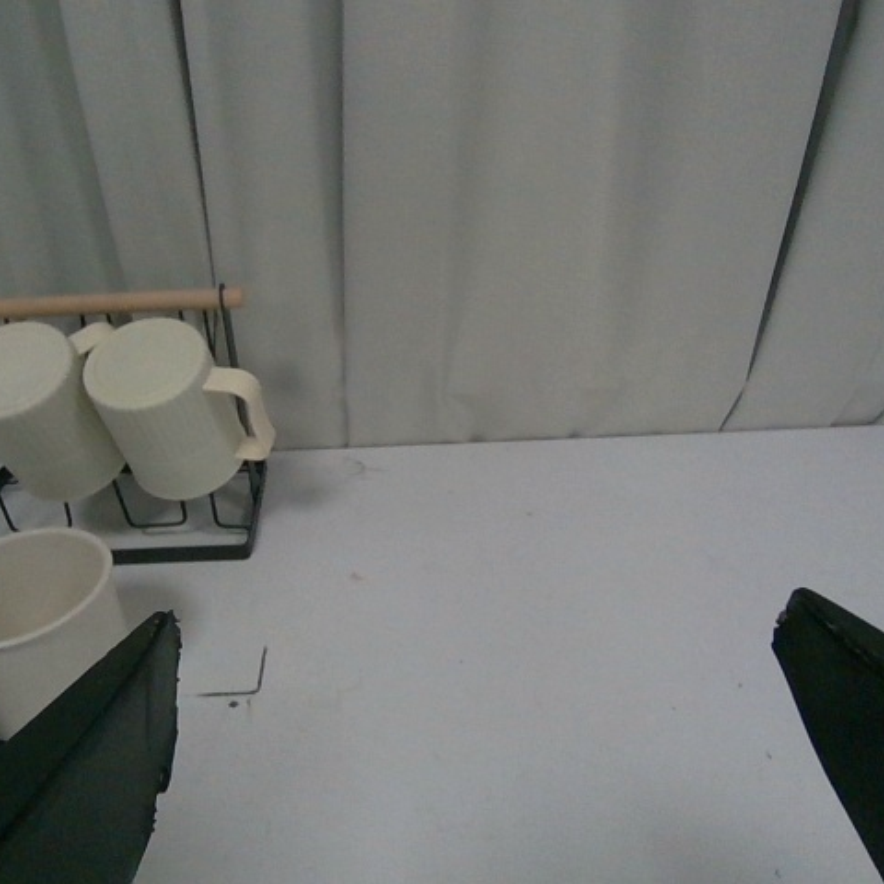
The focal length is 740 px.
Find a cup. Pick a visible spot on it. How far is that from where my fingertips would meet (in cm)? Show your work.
Where the fingertips would meet: at (447, 615), depth: about 10.0 cm
Cup: at (13, 382), depth: about 42.4 cm
Forward = object depth - fingertip depth = 42.4 - 10.0 = 32.4 cm
Right of the fingertips: about -22.7 cm
Down from the fingertips: about -6.3 cm
Straight-line distance = sqrt(forward^2 + right^2 + down^2) = sqrt(32.4^2 + (-22.7)^2 + (-6.3)^2) = 40.1 cm
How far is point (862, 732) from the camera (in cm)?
8.4
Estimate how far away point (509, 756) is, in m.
0.381
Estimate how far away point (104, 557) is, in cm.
38.6
